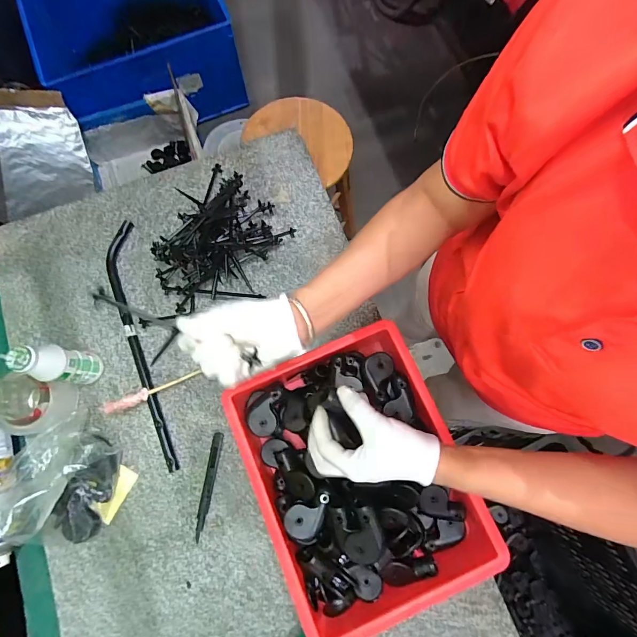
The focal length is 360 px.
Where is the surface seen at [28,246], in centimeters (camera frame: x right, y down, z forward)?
(-50.9, -12.6, 63.2)

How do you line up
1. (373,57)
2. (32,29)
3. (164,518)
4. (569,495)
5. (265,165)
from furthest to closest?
(373,57)
(32,29)
(265,165)
(164,518)
(569,495)

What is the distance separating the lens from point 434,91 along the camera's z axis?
4.445 feet

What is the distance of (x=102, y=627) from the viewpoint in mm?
494

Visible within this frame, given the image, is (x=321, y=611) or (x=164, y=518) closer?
(x=321, y=611)

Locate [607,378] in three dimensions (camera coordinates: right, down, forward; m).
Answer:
(0.193, 0.040, 0.241)

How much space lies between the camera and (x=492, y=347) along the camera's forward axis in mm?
369

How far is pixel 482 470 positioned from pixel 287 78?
73.76 inches

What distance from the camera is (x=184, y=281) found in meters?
0.61

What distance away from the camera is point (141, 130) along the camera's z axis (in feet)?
4.52

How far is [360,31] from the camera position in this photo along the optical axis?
1528 millimetres

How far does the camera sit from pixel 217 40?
1.20 meters

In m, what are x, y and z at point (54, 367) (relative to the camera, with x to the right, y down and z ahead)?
(-0.356, 0.066, 0.487)

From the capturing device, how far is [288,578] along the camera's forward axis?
45.6 cm

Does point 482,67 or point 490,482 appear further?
point 482,67

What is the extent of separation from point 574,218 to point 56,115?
1481 mm

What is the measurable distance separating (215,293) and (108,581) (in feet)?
1.44

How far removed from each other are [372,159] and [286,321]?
1.25 metres

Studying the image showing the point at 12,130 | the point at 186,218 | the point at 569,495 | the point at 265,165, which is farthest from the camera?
the point at 12,130

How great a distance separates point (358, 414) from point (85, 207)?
619 millimetres

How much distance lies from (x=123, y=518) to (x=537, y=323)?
59.9 cm

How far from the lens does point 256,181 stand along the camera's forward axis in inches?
25.94

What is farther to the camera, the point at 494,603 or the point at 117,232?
the point at 117,232
